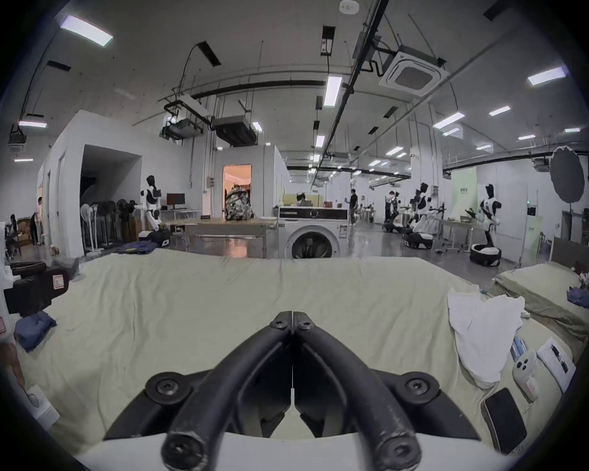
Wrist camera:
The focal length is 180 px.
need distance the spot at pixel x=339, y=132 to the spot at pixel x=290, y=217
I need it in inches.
About 301.3 inches.
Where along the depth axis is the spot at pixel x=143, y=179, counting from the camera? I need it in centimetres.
About 371.4 centimetres.
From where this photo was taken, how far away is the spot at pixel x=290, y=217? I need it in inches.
About 59.2 inches.
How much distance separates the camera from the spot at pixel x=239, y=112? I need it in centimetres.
About 625.0 centimetres.
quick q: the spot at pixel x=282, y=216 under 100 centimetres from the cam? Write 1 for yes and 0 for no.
0
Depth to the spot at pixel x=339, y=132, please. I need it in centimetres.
About 726.1 centimetres.
